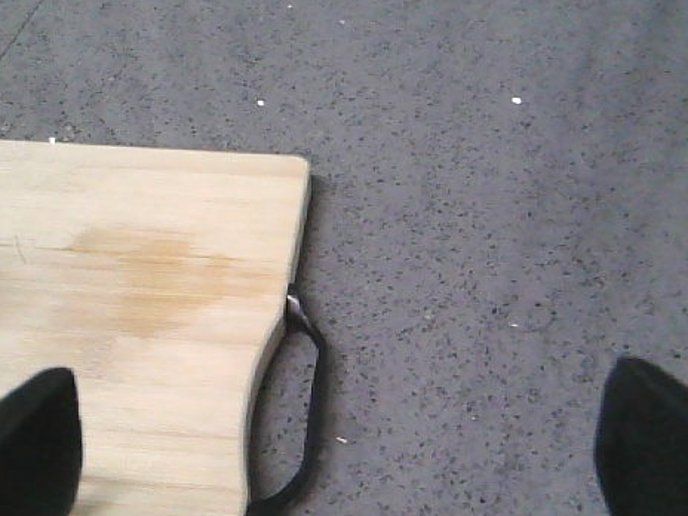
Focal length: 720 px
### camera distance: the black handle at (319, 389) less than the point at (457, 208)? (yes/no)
Yes

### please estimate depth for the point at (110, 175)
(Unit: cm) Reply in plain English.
The point at (110, 175) is at a depth of 36.8 cm.

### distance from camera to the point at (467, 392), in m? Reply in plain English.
The camera is separated from the point at (467, 392) by 0.306 m.

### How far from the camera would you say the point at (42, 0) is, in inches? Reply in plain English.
Relative to the camera, the point at (42, 0) sits at a depth of 20.2 in.

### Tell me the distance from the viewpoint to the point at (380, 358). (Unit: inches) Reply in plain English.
The camera is separated from the point at (380, 358) by 12.5 in.

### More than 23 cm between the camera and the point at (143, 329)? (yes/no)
Yes

